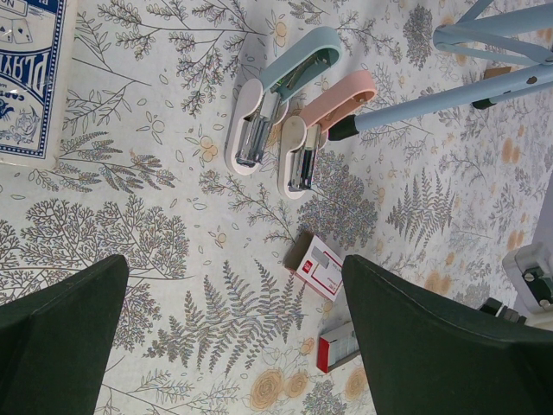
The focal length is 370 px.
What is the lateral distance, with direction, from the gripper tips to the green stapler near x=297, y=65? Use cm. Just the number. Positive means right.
3.7
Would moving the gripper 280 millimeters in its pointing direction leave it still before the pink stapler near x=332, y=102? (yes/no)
No
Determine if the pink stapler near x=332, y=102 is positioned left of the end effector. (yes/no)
No
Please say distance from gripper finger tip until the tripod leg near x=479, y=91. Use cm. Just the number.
22.9
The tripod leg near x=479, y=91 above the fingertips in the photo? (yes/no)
Yes
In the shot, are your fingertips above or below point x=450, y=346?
Above
